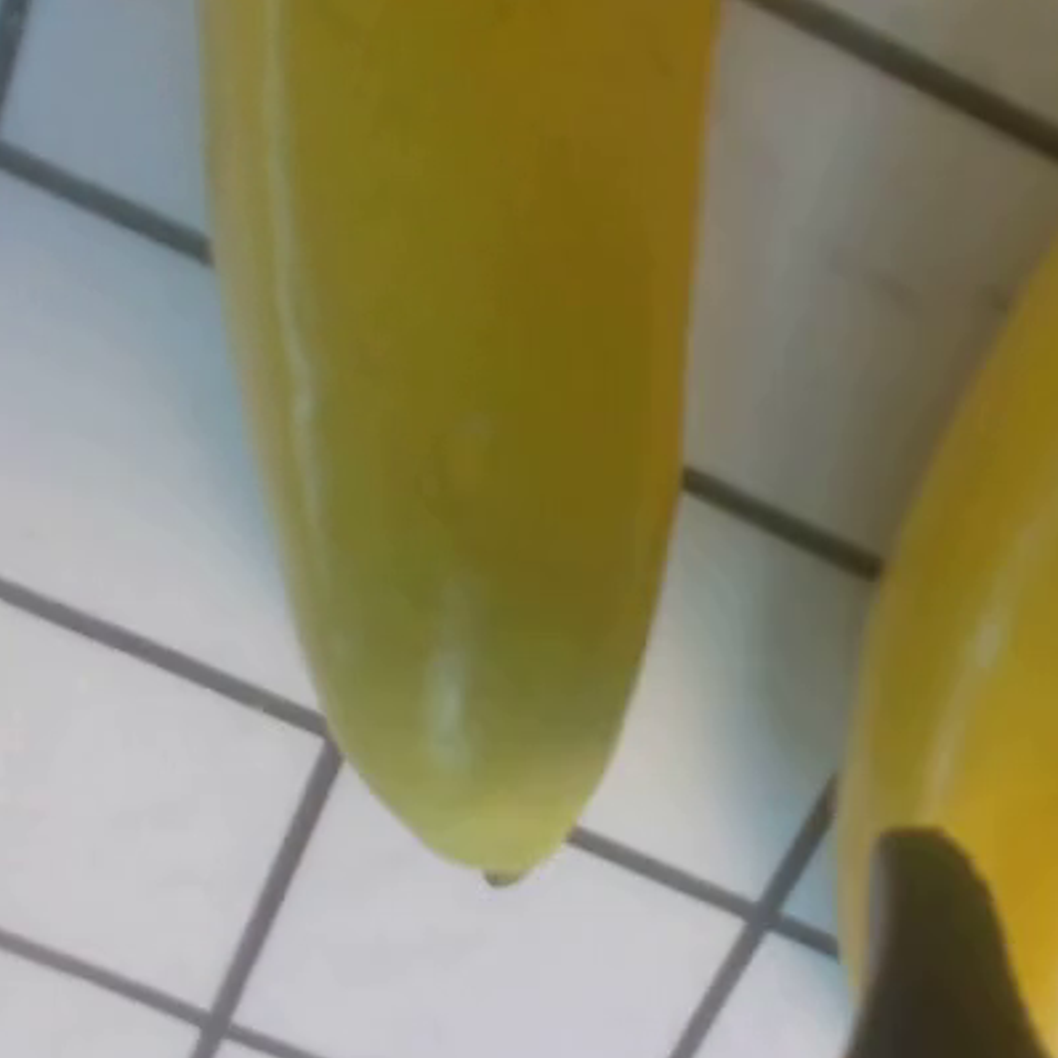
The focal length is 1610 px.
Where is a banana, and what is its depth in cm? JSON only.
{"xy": [450, 171], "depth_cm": 11.1}
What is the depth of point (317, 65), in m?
0.108
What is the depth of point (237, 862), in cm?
17.3
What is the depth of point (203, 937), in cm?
17.6
